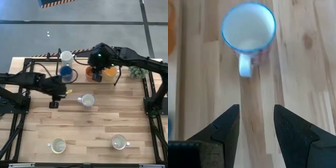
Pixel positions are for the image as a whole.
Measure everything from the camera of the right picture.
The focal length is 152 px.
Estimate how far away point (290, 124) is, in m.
0.077
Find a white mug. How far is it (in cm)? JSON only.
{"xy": [248, 30], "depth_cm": 26.3}
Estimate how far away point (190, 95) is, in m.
0.329
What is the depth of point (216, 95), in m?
0.322
